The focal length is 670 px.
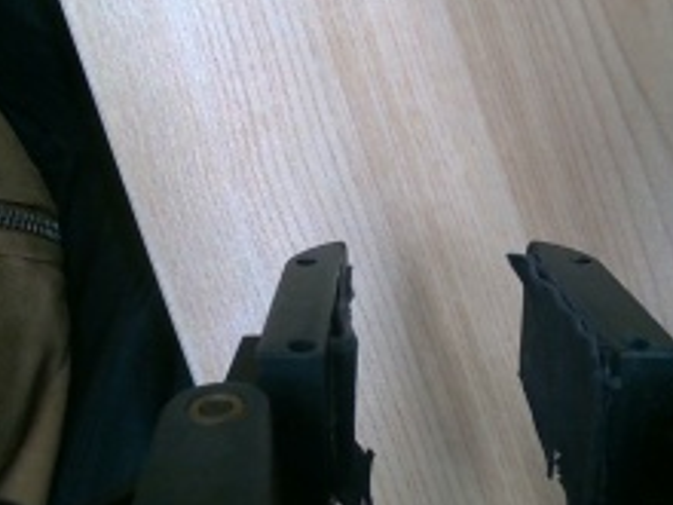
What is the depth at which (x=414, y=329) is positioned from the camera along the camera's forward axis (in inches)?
5.83

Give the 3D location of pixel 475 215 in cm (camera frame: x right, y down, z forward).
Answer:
(3.1, -0.8, 14.5)

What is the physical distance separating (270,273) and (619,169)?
0.263 ft

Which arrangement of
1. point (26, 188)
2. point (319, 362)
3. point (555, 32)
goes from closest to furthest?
point (319, 362) < point (555, 32) < point (26, 188)

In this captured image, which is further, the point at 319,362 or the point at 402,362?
the point at 402,362

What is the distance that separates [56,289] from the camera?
224 mm

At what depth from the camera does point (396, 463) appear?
0.491 ft

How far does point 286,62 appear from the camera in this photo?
15.0 centimetres

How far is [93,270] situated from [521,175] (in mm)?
155

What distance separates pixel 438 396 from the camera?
148 millimetres

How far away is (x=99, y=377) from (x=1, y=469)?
3.9 cm

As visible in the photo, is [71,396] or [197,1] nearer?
[197,1]

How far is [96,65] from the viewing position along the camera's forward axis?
15.8 cm

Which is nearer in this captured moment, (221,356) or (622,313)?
(622,313)

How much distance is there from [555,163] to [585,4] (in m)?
0.04

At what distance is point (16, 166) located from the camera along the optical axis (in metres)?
0.22

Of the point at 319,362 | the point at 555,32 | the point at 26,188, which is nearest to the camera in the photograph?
the point at 319,362

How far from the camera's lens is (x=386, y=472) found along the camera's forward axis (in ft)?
0.49

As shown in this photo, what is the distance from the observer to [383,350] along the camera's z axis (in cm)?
14.9

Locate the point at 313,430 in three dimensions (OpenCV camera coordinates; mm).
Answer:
(-2, 20, 74)

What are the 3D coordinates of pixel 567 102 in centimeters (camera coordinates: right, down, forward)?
(5.0, -3.2, 14.1)

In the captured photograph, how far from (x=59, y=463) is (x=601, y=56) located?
0.22m

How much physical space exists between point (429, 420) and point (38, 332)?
0.13 meters
